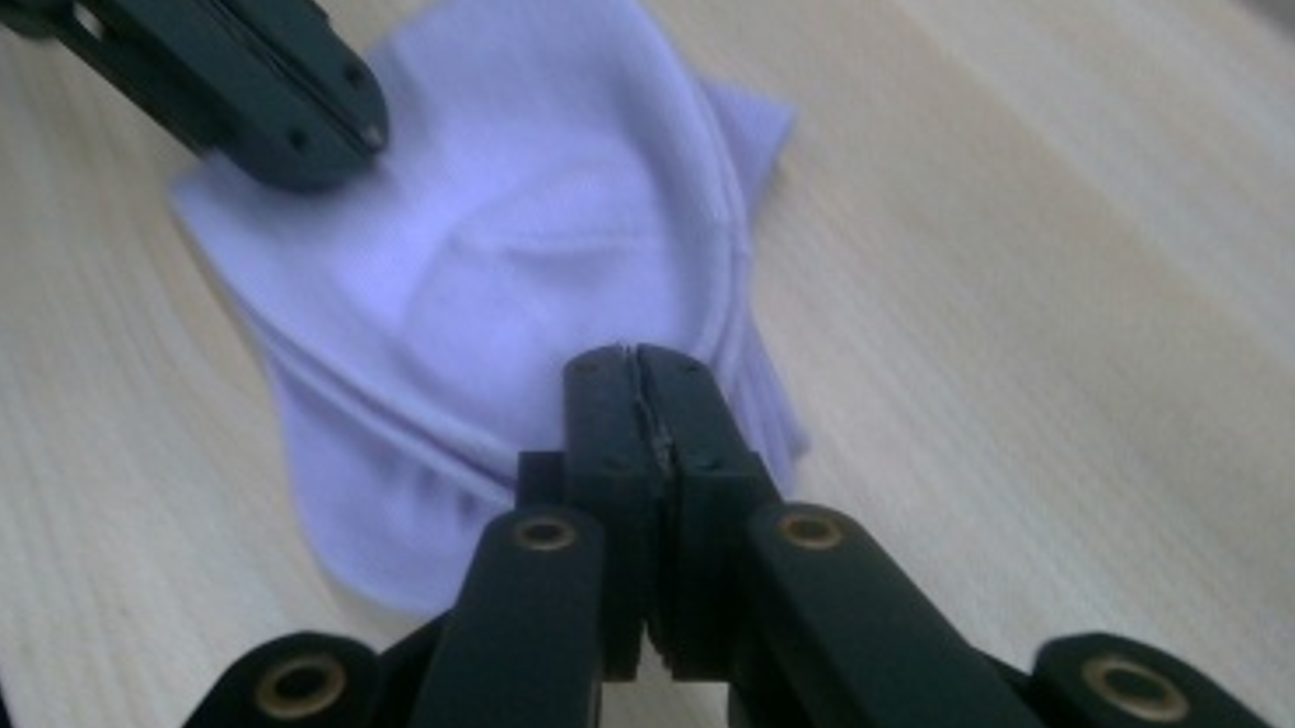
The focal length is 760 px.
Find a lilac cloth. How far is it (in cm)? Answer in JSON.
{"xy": [519, 271], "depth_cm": 11.4}
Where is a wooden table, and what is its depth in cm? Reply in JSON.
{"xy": [1048, 288], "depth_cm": 11.7}
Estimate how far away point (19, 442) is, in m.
0.130
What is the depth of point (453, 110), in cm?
12.4
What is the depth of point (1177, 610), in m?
0.102
